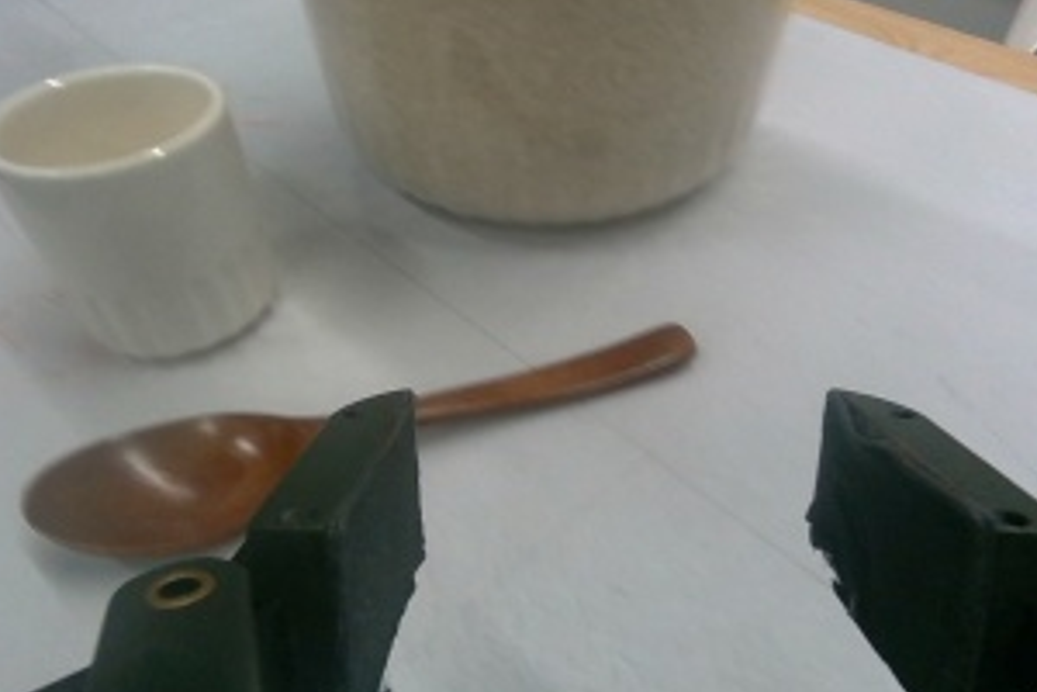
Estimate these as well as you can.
### What size is the cup located at (139,261) along its longest edge? Answer in inches. Use a full sentence.
Measured along its longest side, the cup located at (139,261) is about 3.4 in.

### Looking at the picture, what's the actual width of the cup located at (139,261)? Answer in inches. Use a full sentence.
For the cup located at (139,261), the width is 2.3 in.

### Tell me how far into the scene the cup located at (139,261) sits, measured from the camera. Answer in inches. Use a full sentence.
The cup located at (139,261) appears at a camera distance of 8.1 in.

